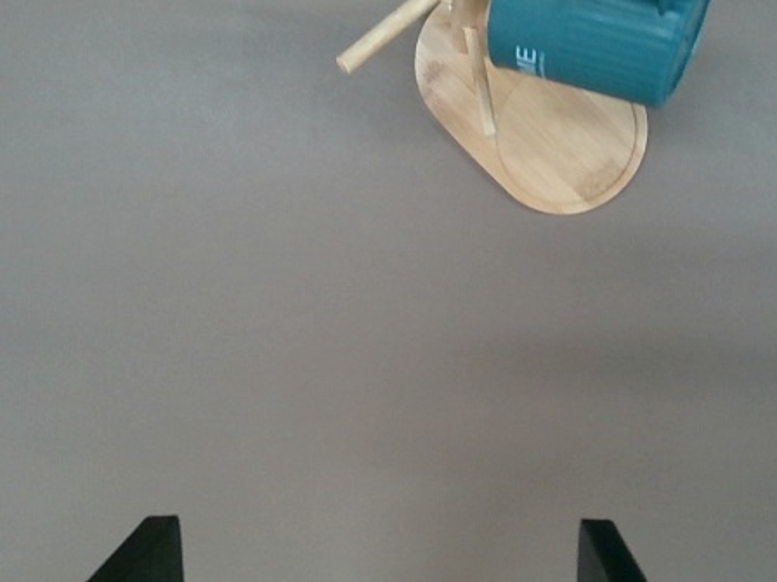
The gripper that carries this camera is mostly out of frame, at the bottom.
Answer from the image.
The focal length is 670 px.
<question>How far is the cup at x=599, y=9 displaced sideways from the gripper fingers (centimeters)? Round it. Answer in a sentence.</question>
<answer>The side-to-side move that centers the gripper on the cup at x=599, y=9 is 9 centimetres right.</answer>
<question>What vertical correction in the tool frame aligns the tool tip with the cup at x=599, y=9 (centimeters)? Round it. Answer in a sentence.</question>
<answer>In the tool frame, the up-or-down offset from the tool line to the cup at x=599, y=9 is 19 centimetres up.</answer>
<question>Looking down the gripper's axis, how far ahead of the tips is the cup at x=599, y=9 (centimeters)? Round it. Answer in a sentence.</question>
<answer>The along-axis distance from the fingertips to the cup at x=599, y=9 works out to 17 centimetres.</answer>
